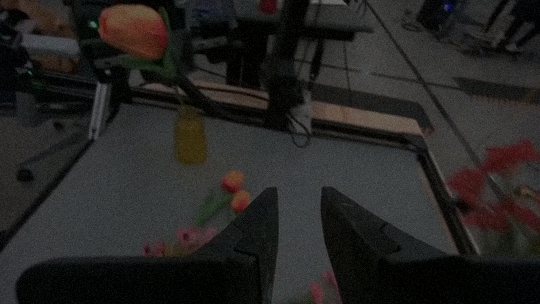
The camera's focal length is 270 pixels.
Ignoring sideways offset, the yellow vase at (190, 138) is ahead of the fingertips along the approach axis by 15.7 in.
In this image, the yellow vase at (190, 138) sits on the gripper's left.
